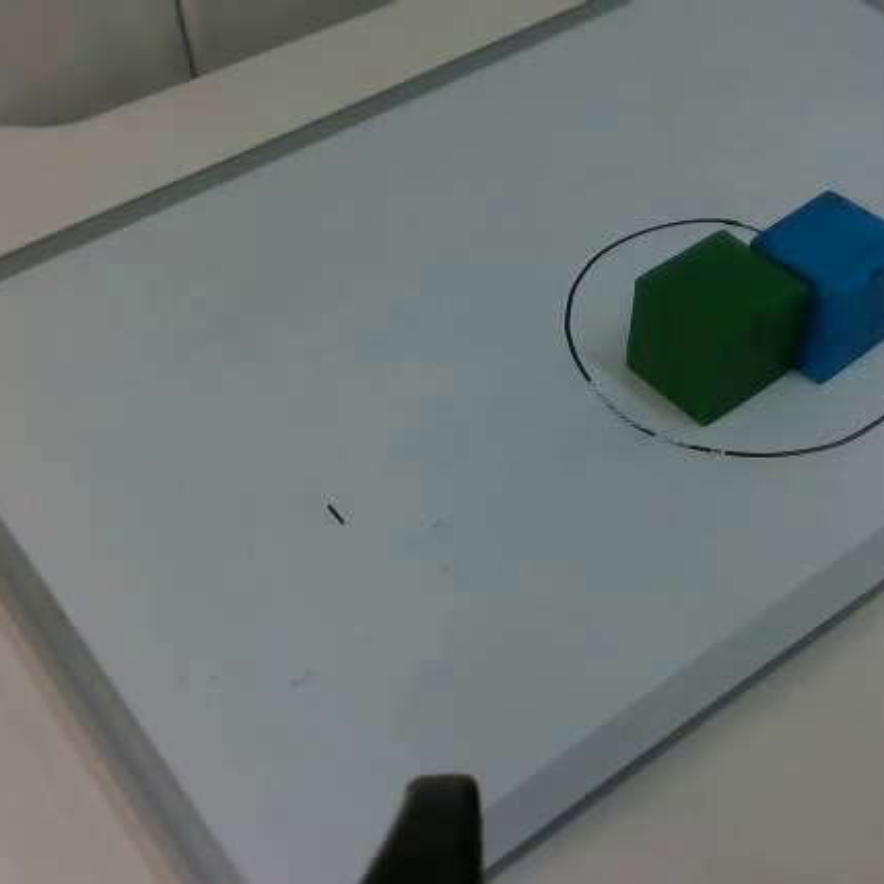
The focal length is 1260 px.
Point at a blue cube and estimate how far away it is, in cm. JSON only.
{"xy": [839, 281], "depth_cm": 50.9}
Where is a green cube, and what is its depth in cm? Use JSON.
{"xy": [716, 328], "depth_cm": 49.7}
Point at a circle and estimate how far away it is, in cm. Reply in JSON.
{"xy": [619, 402], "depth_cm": 53.8}
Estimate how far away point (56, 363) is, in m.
0.568
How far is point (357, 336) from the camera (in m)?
0.572
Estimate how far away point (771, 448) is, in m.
0.518
